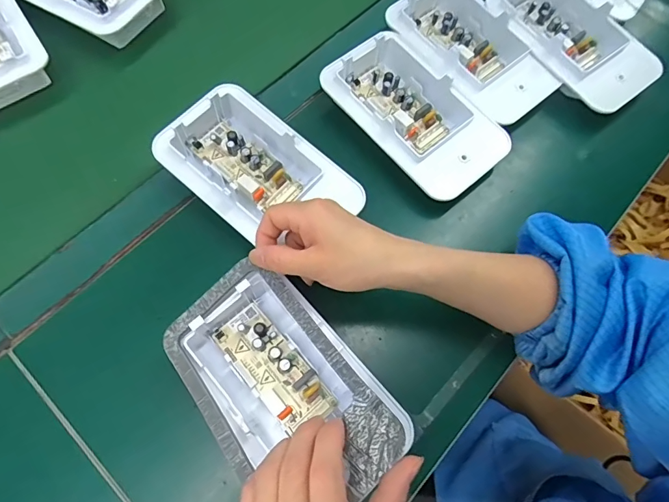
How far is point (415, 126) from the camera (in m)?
0.373
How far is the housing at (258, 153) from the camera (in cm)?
36.2
